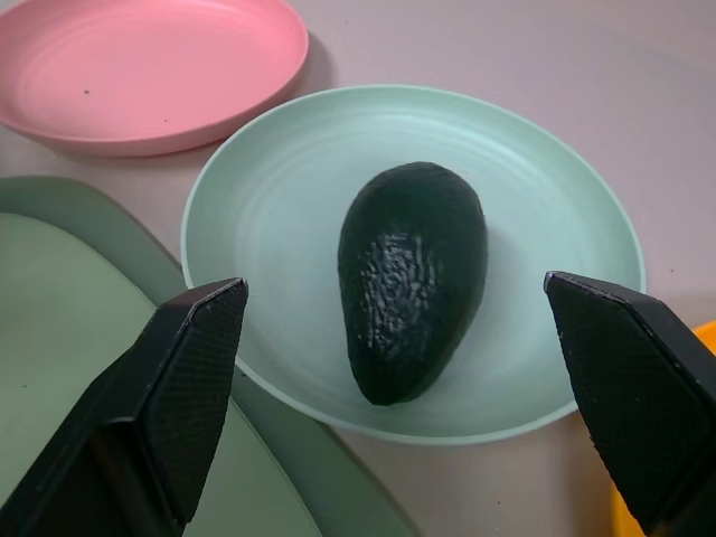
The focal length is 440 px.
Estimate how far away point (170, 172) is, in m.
0.230
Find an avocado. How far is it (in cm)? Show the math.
Pixel: (414, 234)
Endpoints: (412, 163), (412, 398)
Apparent size = 398 - 163 = 235 px
True size: about 8.8 cm
Depth = focal length * true size / apparent size = 440 * 8.8 / 235 = 16.5 cm
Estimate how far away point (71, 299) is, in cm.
18.6
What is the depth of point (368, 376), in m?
0.146
